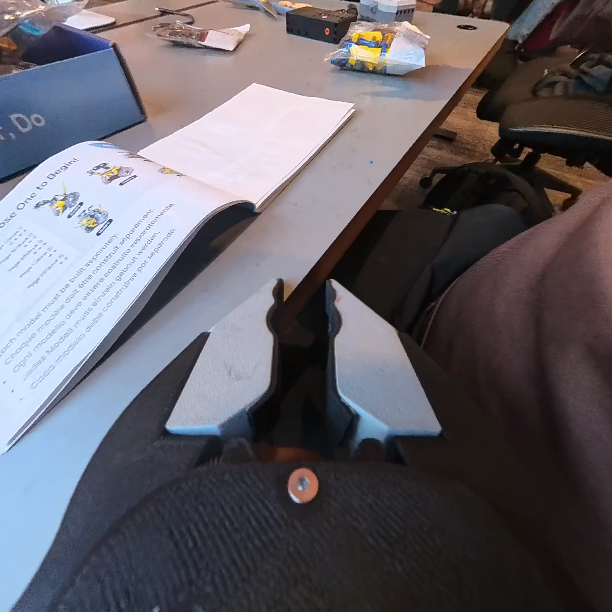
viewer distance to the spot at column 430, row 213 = 12.8 in
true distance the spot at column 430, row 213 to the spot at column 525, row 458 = 11.4 in
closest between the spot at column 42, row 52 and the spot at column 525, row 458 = the spot at column 525, row 458
